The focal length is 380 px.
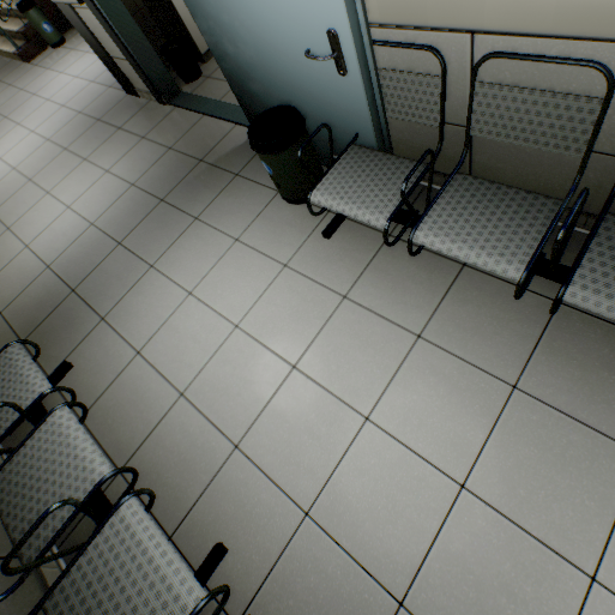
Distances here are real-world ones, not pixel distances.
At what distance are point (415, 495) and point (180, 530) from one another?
116 centimetres

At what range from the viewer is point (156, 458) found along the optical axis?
2.23 metres

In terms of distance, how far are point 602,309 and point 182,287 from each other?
2423mm

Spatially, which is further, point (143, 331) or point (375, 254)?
point (143, 331)

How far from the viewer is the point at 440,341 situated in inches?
77.5

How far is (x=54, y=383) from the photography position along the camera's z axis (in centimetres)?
272

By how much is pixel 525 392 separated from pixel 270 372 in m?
1.30

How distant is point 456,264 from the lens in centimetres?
213

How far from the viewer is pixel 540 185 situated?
1.94 metres

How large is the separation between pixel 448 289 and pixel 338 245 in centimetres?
77

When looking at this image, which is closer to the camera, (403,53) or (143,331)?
(403,53)

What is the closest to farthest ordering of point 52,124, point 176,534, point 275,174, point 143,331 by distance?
point 176,534 → point 275,174 → point 143,331 → point 52,124

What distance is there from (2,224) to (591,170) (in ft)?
16.3

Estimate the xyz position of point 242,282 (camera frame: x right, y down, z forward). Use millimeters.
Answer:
(-426, -179, 2601)

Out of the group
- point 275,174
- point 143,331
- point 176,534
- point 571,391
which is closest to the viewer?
point 571,391

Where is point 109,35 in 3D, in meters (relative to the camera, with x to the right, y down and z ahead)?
(-1.87, -2.59, 3.57)

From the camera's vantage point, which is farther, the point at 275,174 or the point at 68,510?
the point at 275,174

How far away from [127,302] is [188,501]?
1484 mm

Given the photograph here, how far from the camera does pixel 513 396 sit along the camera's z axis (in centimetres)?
174

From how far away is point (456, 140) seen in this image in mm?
2044

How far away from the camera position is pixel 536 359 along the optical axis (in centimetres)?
177

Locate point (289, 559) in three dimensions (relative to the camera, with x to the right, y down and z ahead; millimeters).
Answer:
(-71, 1094, 1784)

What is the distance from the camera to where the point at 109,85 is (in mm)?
4841
